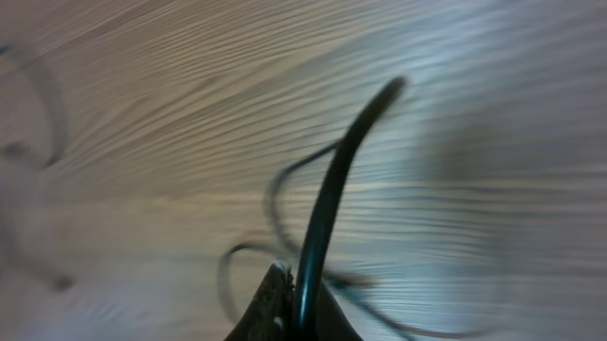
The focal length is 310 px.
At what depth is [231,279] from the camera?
1.155ft

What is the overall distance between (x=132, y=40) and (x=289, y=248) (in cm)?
28.8

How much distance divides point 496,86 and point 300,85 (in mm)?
150

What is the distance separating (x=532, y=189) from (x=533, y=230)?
30 millimetres

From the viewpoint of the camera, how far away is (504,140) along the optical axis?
0.712 feet

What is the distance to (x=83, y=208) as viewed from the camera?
0.445 meters

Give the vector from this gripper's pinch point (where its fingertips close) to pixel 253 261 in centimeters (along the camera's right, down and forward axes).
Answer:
(-5.1, 6.6, 23.8)

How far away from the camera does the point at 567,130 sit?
0.660 feet

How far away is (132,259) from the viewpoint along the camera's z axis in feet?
1.385

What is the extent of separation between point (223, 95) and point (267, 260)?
177 mm

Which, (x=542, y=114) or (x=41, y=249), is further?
(x=41, y=249)

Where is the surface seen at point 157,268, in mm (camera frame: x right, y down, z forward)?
(-188, 131, 403)

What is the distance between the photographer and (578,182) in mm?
204

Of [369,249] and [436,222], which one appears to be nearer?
[436,222]

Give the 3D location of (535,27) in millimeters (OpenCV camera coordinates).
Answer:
(152, -91, 198)

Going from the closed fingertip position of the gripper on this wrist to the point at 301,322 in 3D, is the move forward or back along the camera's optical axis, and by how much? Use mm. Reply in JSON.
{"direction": "back", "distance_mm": 28}

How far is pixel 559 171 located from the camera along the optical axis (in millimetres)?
207

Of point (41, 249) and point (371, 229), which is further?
point (41, 249)

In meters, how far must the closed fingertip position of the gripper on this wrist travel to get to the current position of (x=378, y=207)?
0.182

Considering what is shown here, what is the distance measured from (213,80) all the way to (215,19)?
0.056 metres

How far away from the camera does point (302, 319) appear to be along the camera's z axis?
0.067 metres

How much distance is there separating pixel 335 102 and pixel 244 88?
92 mm

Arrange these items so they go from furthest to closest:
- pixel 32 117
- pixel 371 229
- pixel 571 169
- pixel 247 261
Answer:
pixel 32 117 > pixel 247 261 > pixel 371 229 > pixel 571 169

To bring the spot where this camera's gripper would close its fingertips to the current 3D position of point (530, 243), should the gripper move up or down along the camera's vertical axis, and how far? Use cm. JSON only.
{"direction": "down", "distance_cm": 2.0}

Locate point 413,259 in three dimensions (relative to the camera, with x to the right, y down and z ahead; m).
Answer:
(0.095, 0.077, 0.261)

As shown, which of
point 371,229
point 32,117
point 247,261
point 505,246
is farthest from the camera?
point 32,117

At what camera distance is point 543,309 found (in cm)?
22.8
